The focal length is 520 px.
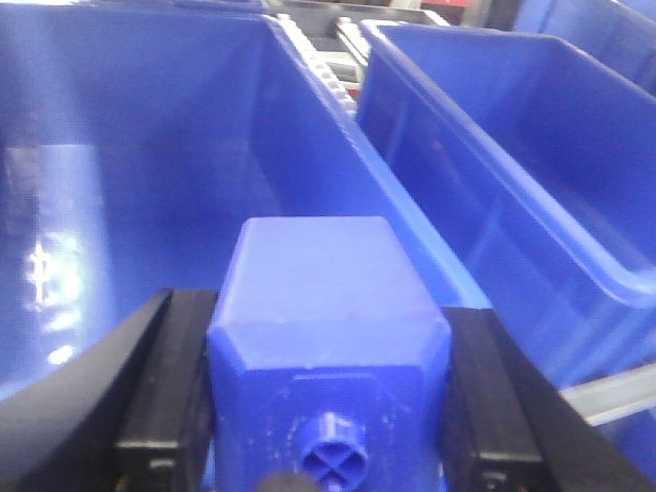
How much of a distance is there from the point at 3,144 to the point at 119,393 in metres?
0.626

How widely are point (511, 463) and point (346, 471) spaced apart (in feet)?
0.096

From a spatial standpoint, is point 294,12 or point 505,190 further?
point 294,12

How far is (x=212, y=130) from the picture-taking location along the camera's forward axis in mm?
676

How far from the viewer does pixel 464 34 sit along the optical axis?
73.3cm

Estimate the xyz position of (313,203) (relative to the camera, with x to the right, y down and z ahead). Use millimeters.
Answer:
(-14, -42, 525)

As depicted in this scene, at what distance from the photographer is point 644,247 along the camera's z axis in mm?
709

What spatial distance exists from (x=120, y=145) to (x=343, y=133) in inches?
13.09

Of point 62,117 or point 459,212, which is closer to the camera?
point 459,212

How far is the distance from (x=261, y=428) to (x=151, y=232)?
0.492 metres

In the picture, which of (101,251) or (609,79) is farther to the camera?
(609,79)

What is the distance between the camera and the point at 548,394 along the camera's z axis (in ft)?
0.282

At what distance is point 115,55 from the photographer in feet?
1.881

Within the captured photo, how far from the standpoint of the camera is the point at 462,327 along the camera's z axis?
104 mm

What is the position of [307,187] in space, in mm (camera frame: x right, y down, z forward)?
(-21, -60, 536)

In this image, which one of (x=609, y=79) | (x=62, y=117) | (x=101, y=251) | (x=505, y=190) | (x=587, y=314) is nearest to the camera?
(x=587, y=314)

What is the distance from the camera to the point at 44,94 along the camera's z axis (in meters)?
0.573

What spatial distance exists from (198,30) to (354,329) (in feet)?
1.904

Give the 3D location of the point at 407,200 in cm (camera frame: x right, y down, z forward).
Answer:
(6.0, -3.4, 39.9)

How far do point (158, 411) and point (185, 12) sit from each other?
1.919ft

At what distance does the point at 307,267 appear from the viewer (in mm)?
115

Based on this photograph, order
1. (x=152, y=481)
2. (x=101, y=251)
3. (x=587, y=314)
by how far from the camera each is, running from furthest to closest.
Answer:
1. (x=101, y=251)
2. (x=587, y=314)
3. (x=152, y=481)

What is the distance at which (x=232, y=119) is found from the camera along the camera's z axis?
2.215ft
